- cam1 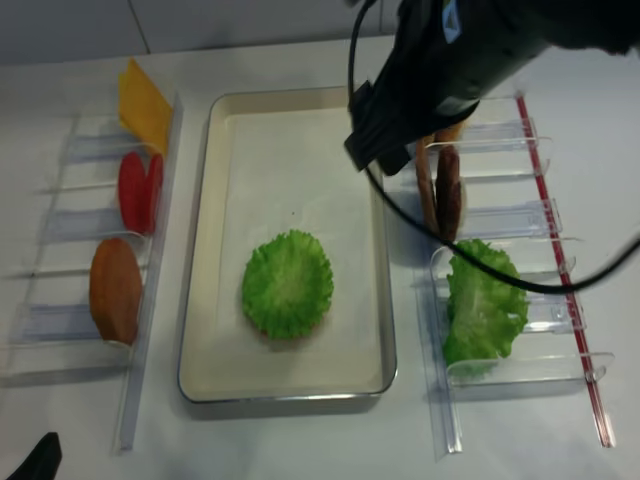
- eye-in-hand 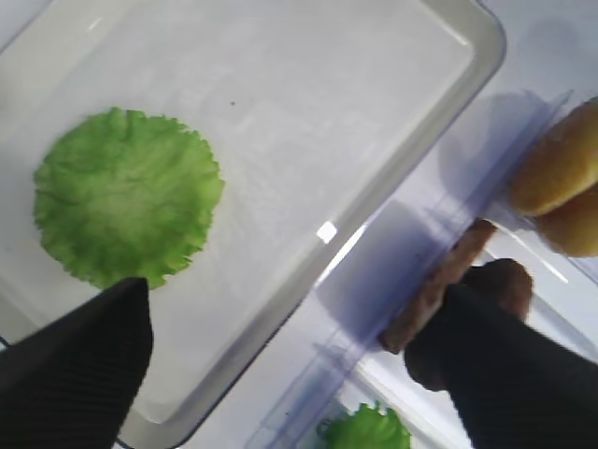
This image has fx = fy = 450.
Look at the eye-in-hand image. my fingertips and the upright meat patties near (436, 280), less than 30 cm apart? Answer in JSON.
{"estimate": true}
